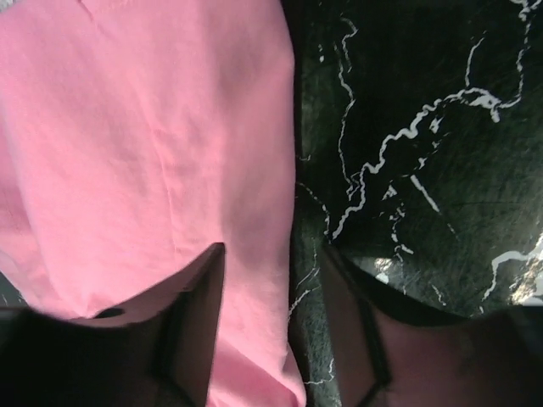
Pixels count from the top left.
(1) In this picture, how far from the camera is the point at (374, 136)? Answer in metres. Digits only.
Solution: 0.122
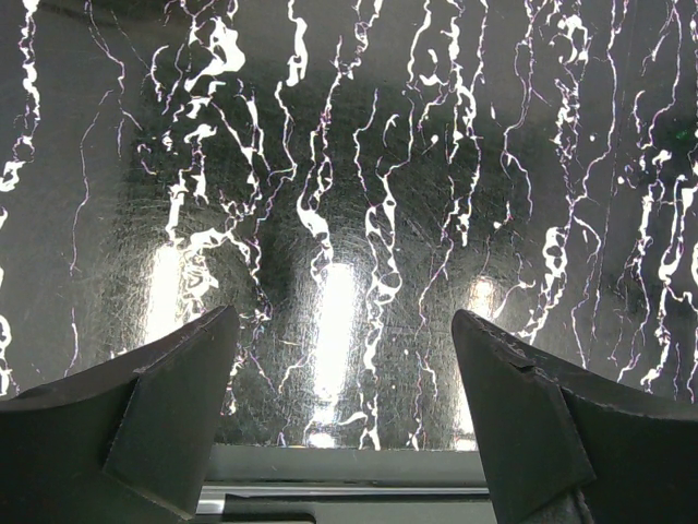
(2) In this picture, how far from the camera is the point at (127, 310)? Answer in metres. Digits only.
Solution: 0.299
